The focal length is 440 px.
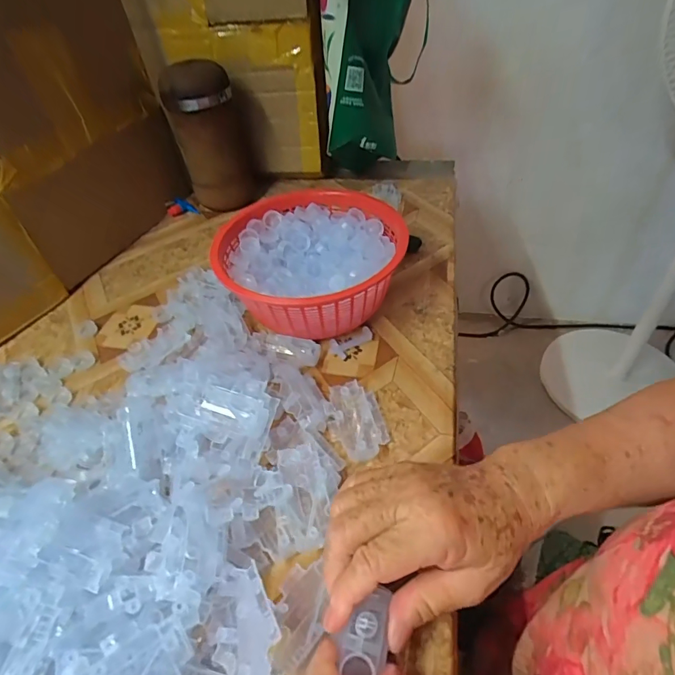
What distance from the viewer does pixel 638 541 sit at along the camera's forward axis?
262 millimetres

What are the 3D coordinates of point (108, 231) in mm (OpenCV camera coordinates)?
(-299, -139, 578)

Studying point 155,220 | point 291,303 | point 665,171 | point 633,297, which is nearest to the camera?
point 291,303

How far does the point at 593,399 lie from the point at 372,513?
4.055 feet

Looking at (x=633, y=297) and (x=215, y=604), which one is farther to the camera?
(x=633, y=297)

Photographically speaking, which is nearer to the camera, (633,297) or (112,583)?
(112,583)

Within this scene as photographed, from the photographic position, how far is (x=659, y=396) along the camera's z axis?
1.055 feet

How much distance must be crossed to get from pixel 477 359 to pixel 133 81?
118.6 centimetres

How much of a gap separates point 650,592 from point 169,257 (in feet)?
1.877

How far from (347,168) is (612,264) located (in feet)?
3.943

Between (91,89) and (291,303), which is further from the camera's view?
(91,89)

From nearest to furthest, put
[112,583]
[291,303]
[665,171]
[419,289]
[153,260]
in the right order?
[112,583] < [291,303] < [419,289] < [153,260] < [665,171]

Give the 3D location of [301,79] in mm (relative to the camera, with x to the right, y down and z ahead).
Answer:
(-52, -372, 635)

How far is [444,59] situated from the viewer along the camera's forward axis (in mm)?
895

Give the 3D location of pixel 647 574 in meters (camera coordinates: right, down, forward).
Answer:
(0.170, 0.129, 0.240)

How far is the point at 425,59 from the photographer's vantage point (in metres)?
0.887

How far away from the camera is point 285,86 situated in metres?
0.647

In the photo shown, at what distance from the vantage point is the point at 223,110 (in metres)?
0.608

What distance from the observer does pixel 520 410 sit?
1278 millimetres

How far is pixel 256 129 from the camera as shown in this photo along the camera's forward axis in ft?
2.209

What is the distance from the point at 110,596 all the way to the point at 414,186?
62.2 cm

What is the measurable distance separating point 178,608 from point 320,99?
63.9 centimetres

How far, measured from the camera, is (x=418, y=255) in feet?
1.757
